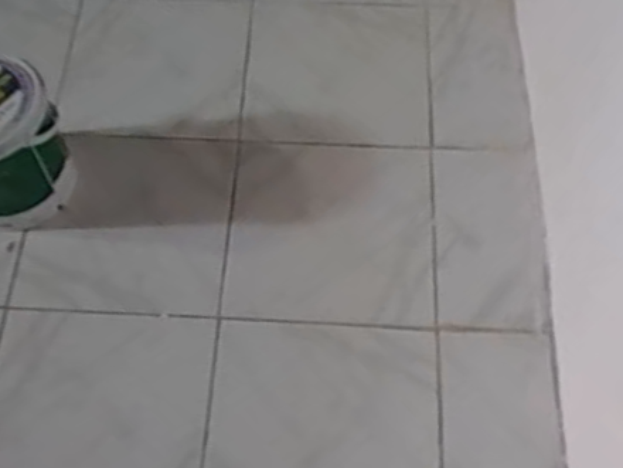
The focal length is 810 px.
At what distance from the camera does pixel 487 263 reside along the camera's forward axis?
113.3 centimetres

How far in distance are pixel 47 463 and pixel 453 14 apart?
908mm

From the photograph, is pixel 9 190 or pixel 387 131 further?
pixel 387 131

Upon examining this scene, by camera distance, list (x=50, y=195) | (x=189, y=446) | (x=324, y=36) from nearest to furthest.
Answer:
(x=189, y=446) → (x=50, y=195) → (x=324, y=36)

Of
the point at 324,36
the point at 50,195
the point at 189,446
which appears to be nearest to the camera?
the point at 189,446

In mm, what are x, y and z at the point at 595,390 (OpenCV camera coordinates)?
(356, 197, 1025)

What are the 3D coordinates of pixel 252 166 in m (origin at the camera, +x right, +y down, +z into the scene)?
(-0.089, -0.102, 1.217)

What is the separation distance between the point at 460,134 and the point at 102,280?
0.594 metres

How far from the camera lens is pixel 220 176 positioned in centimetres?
121.7

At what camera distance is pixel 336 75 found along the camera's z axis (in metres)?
1.265

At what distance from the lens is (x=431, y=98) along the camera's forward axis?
4.210ft

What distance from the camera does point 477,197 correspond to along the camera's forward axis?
3.854 feet

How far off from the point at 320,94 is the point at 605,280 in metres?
0.502

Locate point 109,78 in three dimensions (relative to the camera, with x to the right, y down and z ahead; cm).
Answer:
(-31.4, -24.1, 124.9)

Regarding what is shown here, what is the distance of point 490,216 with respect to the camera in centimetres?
115.9

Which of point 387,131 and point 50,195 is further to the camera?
point 387,131

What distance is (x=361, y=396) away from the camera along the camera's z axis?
1058 mm

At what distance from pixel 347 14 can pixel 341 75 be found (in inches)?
3.75

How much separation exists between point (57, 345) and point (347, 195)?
45.6 centimetres

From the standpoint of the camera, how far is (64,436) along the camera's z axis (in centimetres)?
101.2

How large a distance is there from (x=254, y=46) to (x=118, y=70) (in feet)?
0.719

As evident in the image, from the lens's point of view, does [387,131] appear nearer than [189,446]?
No

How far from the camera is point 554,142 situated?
1.184m
